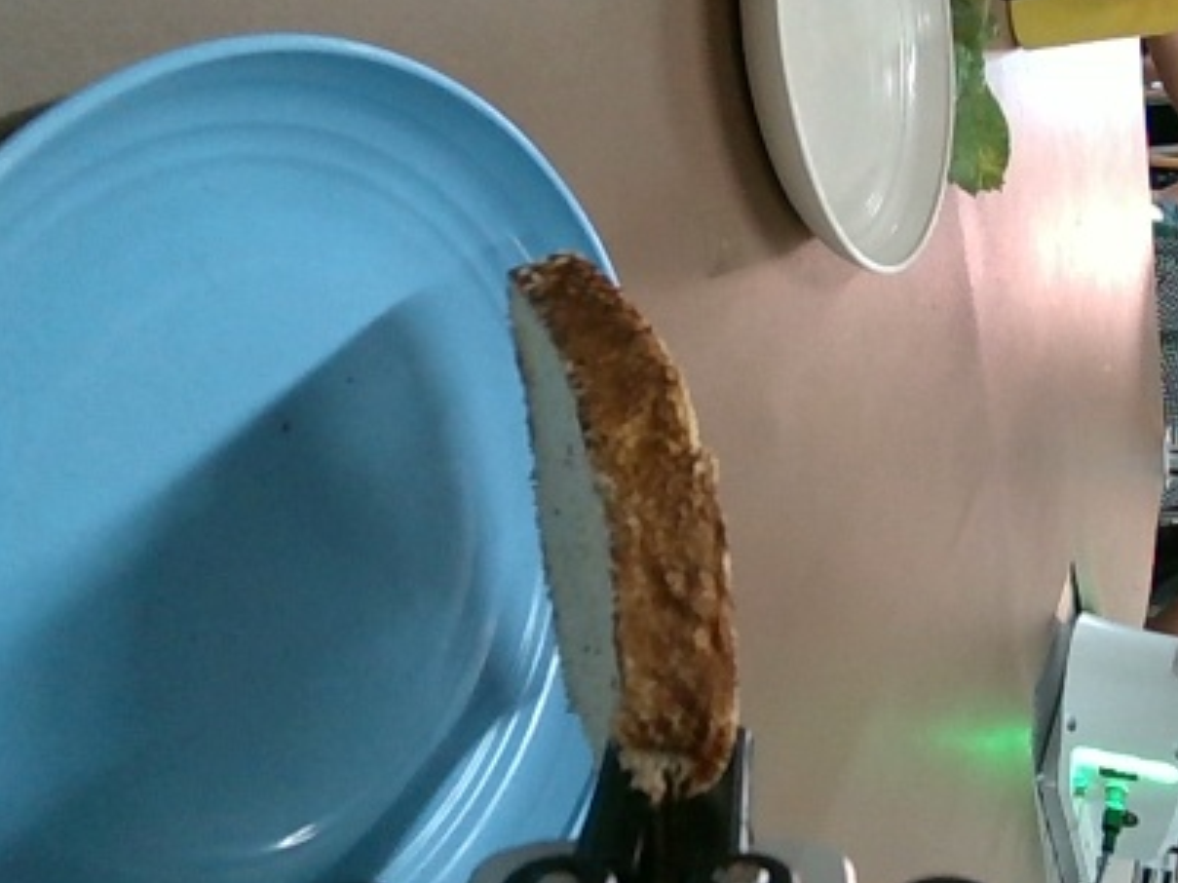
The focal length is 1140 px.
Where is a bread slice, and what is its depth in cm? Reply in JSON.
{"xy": [635, 545], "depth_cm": 13.8}
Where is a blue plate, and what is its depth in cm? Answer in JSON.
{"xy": [179, 638], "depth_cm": 20.7}
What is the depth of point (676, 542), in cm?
13.9
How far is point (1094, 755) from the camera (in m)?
0.862
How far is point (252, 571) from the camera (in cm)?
22.2
